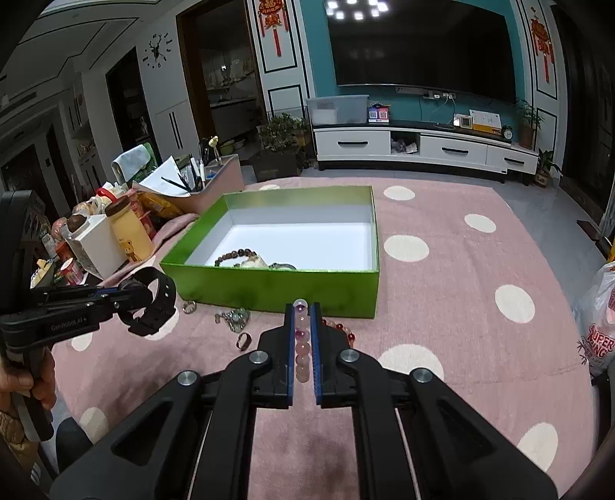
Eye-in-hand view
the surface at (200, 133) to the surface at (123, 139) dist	1.72 m
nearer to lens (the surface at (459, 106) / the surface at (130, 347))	The surface at (130, 347)
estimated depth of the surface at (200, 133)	2.30 m
